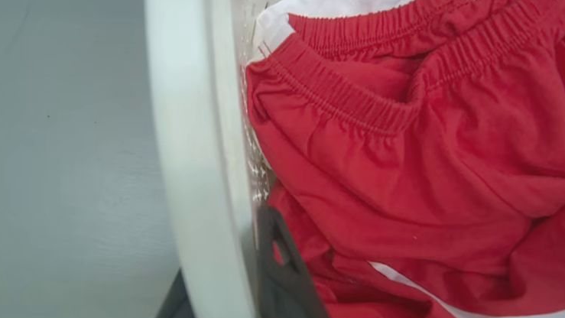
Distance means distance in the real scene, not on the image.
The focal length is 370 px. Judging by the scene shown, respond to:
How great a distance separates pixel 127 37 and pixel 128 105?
0.041 m

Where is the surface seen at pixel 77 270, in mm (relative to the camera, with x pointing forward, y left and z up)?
(200, 121, -65)

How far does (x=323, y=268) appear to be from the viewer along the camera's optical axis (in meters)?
0.188

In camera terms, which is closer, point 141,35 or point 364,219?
point 364,219

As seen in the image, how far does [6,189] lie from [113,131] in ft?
0.233

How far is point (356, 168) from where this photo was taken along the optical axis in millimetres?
177

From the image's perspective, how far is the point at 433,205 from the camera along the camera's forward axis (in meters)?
0.186

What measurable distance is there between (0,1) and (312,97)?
192 mm

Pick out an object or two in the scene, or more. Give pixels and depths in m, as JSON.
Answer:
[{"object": "red cloth", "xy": [477, 166], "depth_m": 0.181}]

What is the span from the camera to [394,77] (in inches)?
7.23

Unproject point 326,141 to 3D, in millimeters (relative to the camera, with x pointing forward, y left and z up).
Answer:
(173, -19, 7)

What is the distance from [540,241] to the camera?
19.6cm

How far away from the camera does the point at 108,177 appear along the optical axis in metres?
0.210

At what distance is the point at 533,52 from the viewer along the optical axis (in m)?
0.181

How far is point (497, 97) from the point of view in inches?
7.13

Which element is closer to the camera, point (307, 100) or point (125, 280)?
point (307, 100)

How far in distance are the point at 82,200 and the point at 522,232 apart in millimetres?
242
